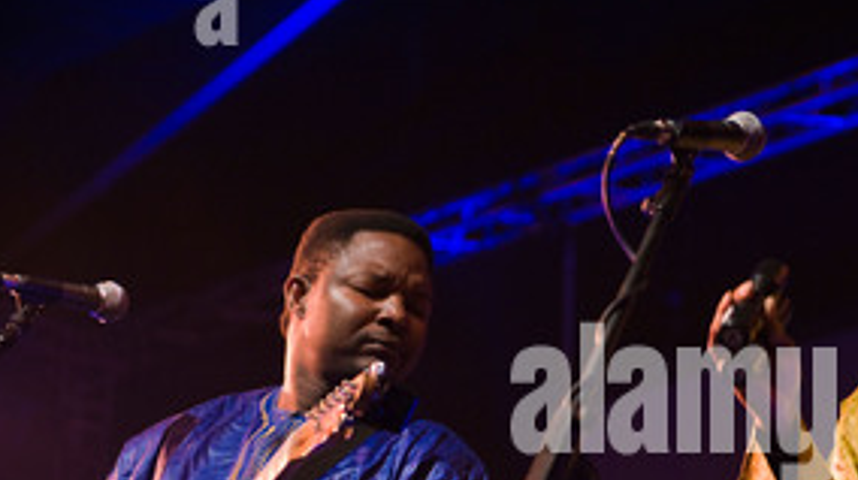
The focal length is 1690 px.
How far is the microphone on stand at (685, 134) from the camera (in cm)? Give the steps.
Endpoints: (620, 132), (767, 132)
True size ≈ 25.1 cm
Apparent size = 767 − 620 = 147 px
Distance = focal length × true size ÷ apparent size = 1690 × 25.1 ÷ 147 = 288.6 cm
